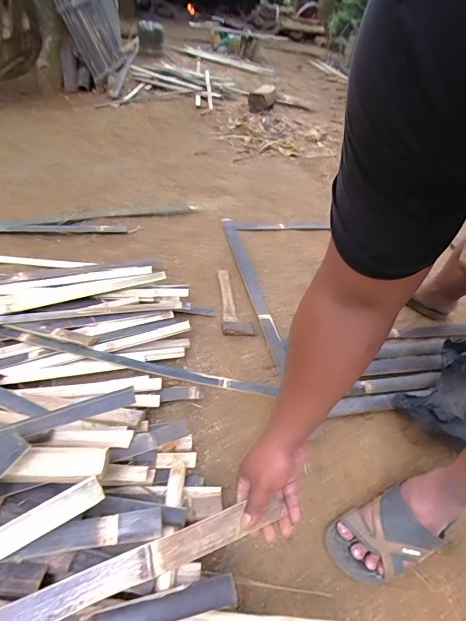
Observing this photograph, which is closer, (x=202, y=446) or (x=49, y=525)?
(x=49, y=525)

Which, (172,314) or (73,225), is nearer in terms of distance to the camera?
(172,314)

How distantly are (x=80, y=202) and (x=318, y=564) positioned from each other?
137.2 cm

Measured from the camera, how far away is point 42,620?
1.357 ft

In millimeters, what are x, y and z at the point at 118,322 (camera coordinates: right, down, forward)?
(-274, 29, 880)

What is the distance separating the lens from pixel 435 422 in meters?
0.741

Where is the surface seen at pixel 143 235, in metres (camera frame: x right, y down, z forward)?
(-0.304, -0.256, 1.249)

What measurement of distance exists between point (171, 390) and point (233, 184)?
1.122m

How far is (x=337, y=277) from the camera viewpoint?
363mm

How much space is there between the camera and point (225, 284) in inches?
42.83

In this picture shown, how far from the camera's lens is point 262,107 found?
7.364 ft

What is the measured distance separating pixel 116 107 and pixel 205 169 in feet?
3.580

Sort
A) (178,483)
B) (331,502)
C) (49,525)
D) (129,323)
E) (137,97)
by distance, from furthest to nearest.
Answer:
(137,97)
(129,323)
(331,502)
(178,483)
(49,525)

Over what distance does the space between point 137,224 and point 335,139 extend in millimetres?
1318

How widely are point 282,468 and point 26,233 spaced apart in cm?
119.2

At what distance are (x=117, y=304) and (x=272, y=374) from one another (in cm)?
41.2

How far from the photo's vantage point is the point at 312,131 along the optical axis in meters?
2.035

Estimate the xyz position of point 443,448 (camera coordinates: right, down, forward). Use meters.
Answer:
(0.444, 0.292, 0.777)

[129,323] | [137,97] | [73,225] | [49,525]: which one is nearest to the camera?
[49,525]

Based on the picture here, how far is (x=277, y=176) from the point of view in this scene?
5.509 ft

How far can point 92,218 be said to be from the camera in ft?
4.285

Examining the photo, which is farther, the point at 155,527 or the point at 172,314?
the point at 172,314

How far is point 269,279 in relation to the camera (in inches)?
44.98
